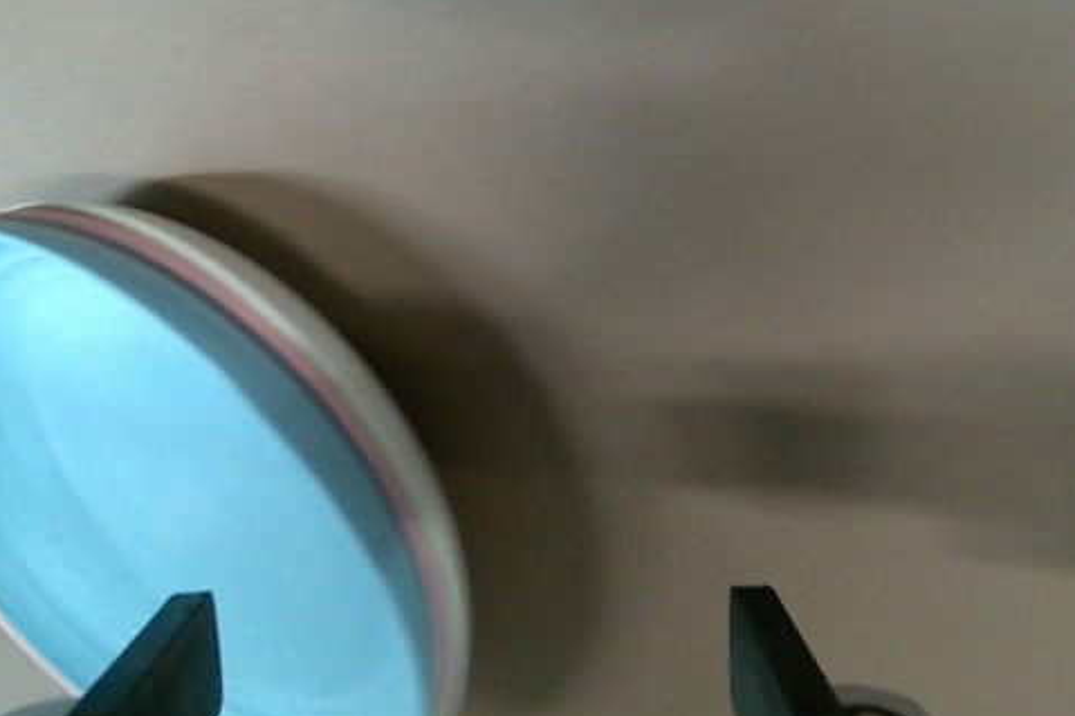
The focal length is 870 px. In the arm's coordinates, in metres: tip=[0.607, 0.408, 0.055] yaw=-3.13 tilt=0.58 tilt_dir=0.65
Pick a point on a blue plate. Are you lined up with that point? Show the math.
Blue plate: at (108, 450)
Spot straight below the gripper: (601, 436)
Error right in the image: about -0.162 m
Error up in the image: about -0.044 m
Image right, in the arm's axes = (cos(yaw), sin(yaw)) = (cos(-3.13), sin(-3.13)) = (-1.000, -0.012)
Image up, in the arm's axes = (-sin(yaw), cos(yaw)) = (0.012, -1.000)
Move = error right * image right + error up * image up = -0.162 * (-1.000, -0.012) + (-0.044) * (0.012, -1.000) = (0.161, 0.046) m
Goal = tip + move = (0.607, 0.408) + (0.161, 0.046) = (0.768, 0.454) m
Length of the move = sqrt(0.161^2 + 0.046^2) = 0.167 m
Lined up (within 0.02 m)? 0.167 >= 0.02, so no
